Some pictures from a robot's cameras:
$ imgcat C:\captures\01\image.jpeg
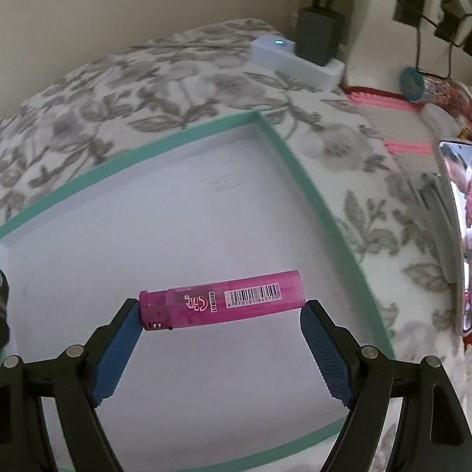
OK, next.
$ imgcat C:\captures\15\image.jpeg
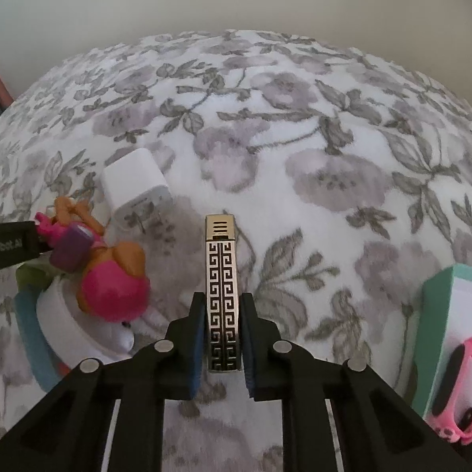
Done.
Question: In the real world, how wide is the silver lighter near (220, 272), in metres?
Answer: Measured across, the silver lighter near (220, 272) comes to 0.015 metres.

